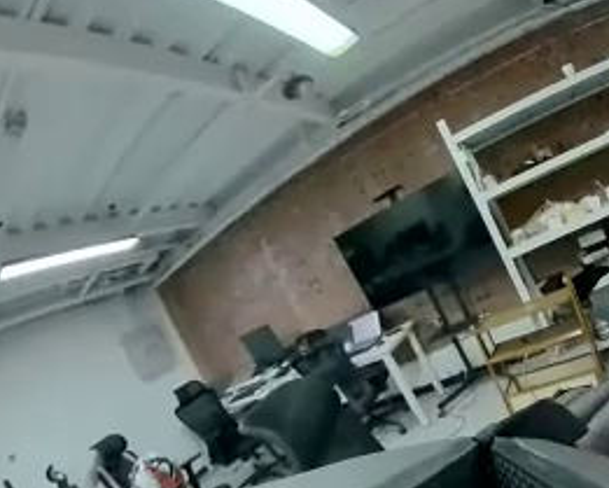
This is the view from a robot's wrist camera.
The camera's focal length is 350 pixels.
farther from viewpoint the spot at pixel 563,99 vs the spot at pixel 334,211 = spot at pixel 334,211
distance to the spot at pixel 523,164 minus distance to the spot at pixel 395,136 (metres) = -0.9
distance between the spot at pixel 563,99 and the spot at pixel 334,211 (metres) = 2.3
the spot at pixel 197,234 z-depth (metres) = 4.7
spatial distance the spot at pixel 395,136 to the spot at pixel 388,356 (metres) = 1.9
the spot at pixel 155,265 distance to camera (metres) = 5.3
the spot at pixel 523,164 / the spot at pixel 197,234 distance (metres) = 3.8
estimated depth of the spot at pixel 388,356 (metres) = 2.7
